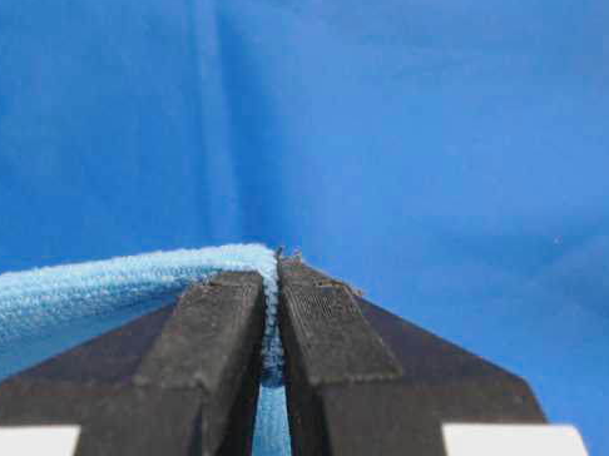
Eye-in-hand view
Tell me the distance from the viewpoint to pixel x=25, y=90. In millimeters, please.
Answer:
333 millimeters.
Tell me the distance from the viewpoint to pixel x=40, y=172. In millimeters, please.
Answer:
319 millimeters.
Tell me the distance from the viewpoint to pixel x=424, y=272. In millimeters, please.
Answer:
316 millimeters.
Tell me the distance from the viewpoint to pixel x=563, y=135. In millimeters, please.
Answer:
340 millimeters.
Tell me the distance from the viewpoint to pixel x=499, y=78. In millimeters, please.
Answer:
348 millimeters.
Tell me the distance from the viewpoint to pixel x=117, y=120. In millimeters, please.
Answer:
330 millimeters.
